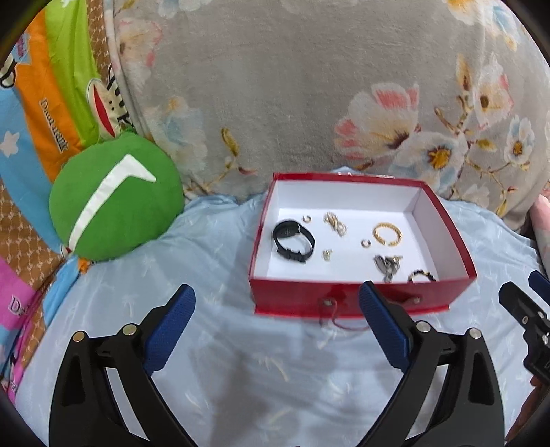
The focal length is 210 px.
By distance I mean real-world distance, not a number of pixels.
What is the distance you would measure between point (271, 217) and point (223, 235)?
10.0cm

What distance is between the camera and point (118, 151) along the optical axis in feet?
1.253

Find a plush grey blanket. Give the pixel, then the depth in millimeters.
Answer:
(292, 102), 346 millimeters

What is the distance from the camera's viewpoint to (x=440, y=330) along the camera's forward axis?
218 millimetres

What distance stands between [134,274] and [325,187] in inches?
16.55

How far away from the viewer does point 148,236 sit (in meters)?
0.430

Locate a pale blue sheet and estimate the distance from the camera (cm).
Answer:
(213, 275), 34.4 cm

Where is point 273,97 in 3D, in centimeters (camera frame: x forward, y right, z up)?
(34.1, -0.3, 23.2)

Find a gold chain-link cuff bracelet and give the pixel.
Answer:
(387, 234)

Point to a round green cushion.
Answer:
(113, 196)

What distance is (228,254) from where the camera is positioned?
0.370 m

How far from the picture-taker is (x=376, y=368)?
0.199 m

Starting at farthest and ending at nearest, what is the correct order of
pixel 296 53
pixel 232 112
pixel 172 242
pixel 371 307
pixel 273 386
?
pixel 172 242 > pixel 232 112 > pixel 296 53 > pixel 273 386 > pixel 371 307

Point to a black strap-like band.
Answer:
[293,240]

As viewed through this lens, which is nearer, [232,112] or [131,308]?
[131,308]

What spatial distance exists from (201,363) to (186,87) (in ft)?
1.546

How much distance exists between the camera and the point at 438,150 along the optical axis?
1.131 feet

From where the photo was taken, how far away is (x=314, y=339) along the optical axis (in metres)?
0.247

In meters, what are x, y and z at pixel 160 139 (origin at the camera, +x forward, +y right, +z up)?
(0.440, -0.283, 0.207)

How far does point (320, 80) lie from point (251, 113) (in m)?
0.145

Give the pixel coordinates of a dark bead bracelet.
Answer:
(421,276)

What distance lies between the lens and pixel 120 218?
1.222 ft

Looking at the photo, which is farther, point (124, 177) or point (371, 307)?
point (124, 177)
